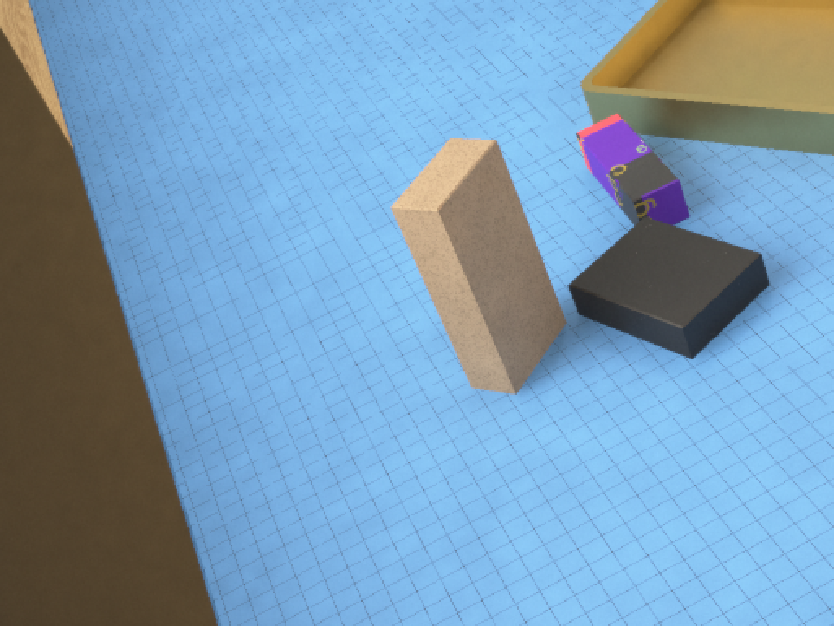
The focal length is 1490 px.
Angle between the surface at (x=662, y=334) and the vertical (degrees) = 0
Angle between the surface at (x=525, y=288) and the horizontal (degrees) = 90
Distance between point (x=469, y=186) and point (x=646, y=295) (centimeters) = 10.9
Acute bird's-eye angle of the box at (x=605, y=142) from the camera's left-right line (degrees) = 74
